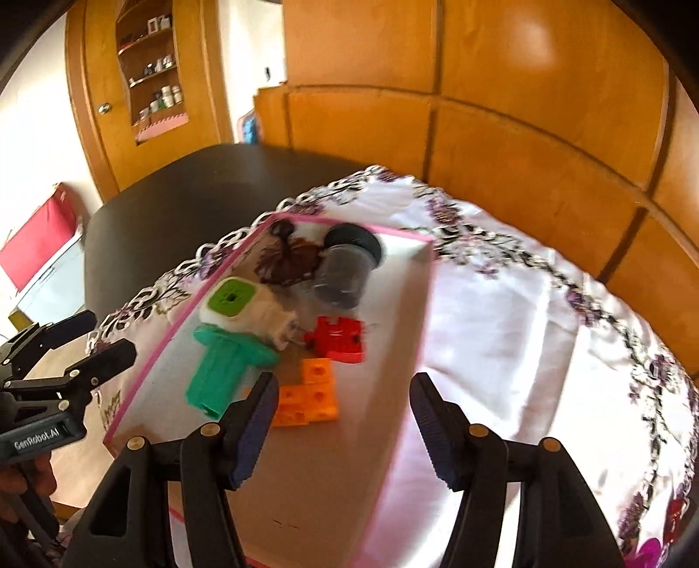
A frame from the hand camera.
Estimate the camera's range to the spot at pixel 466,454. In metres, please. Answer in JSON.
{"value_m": 0.067}
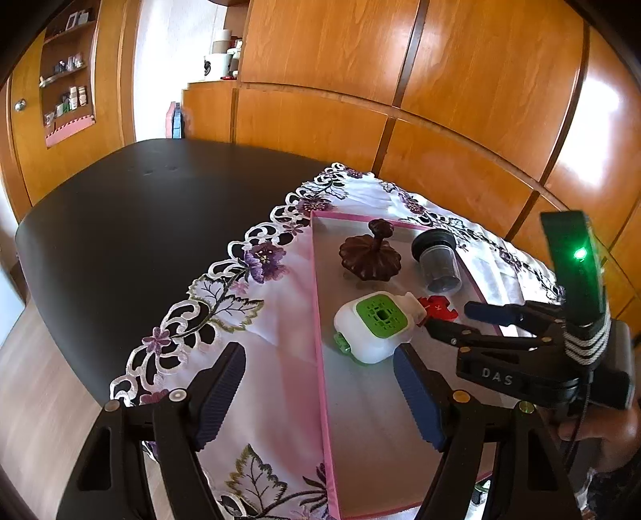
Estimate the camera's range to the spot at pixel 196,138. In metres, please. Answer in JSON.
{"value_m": 0.591}
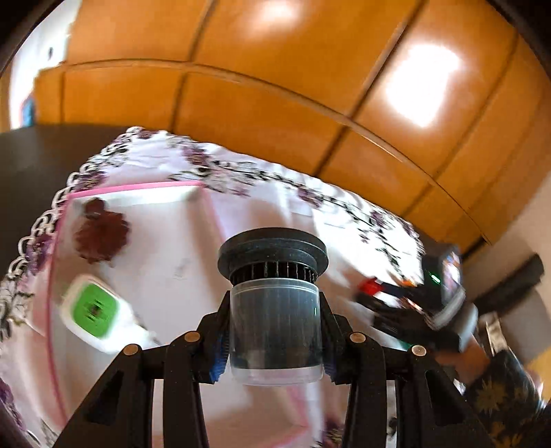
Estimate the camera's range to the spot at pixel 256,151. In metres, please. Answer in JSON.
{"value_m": 0.466}
